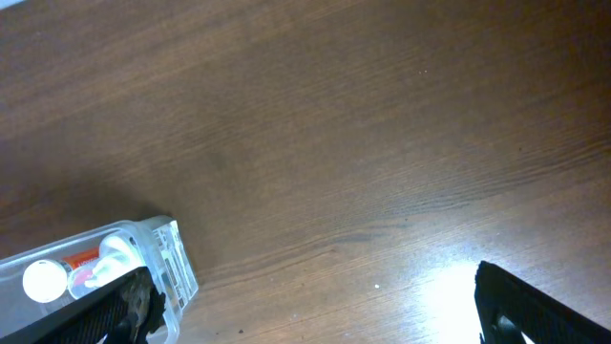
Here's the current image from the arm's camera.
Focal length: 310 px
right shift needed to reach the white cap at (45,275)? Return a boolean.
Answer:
False
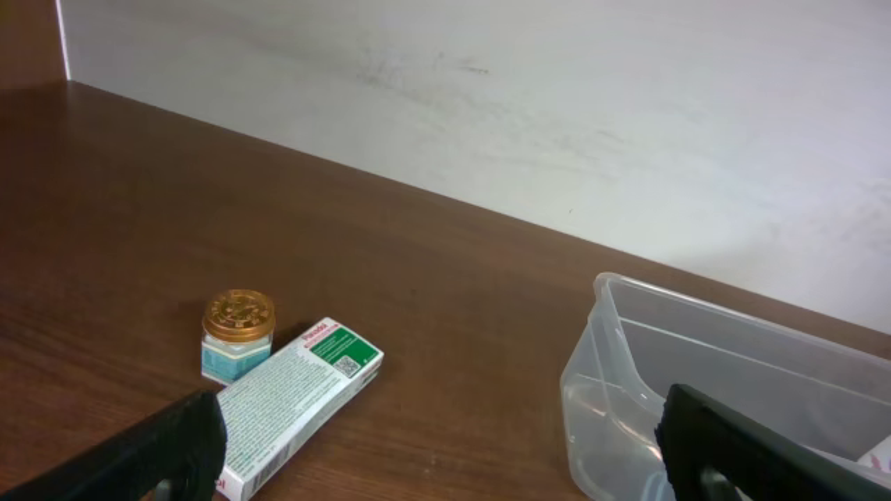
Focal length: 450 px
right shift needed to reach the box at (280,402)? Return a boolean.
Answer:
False
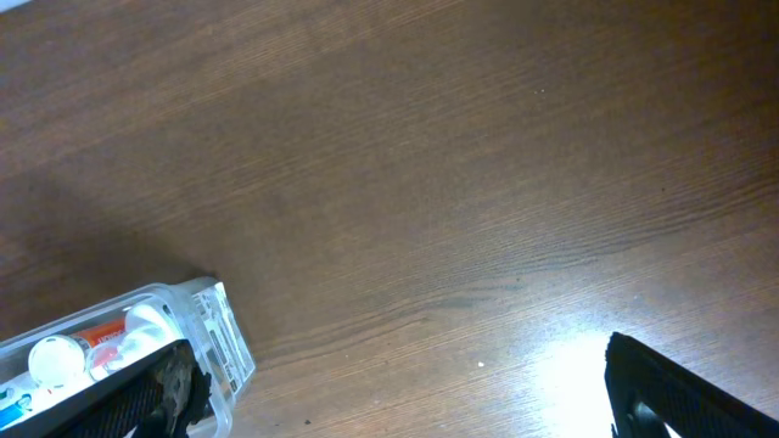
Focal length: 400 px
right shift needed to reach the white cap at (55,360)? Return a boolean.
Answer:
False
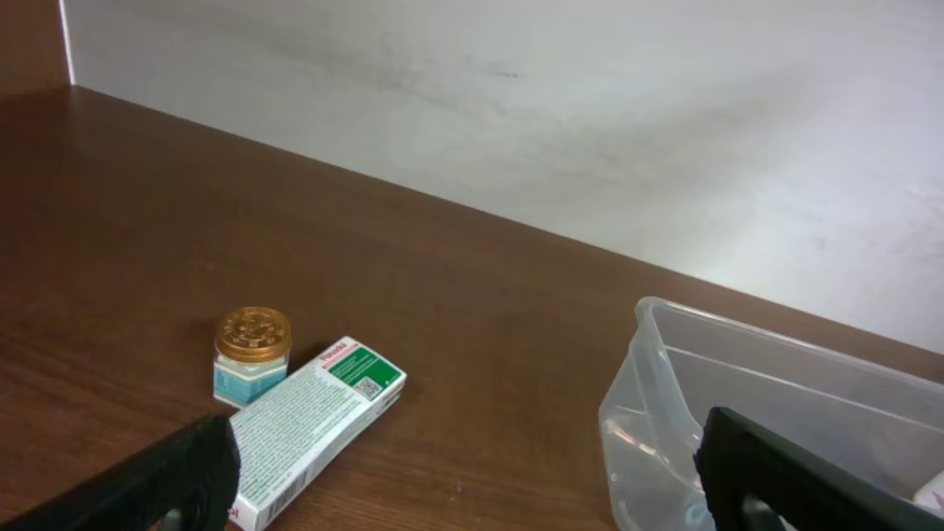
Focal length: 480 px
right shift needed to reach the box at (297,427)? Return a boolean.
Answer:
False
